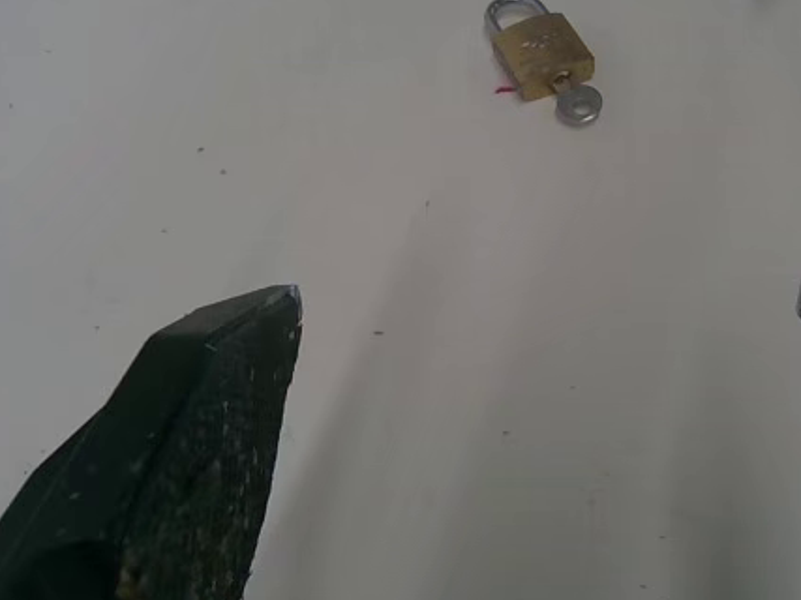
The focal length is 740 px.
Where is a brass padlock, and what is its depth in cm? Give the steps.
Position in the image: (541, 53)
Opposite edges: (512, 79), (579, 37)
Size in pixels = √((579 - 512)² + (79 - 37)²) = 79 px
Physical size ≈ 2.2 cm
Distance from the camera = focal length × physical size / size in pixels = 740 × 2.2 / 79 = 20.6 cm
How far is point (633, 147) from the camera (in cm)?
19.7
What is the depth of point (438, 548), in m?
0.147
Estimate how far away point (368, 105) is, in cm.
21.3
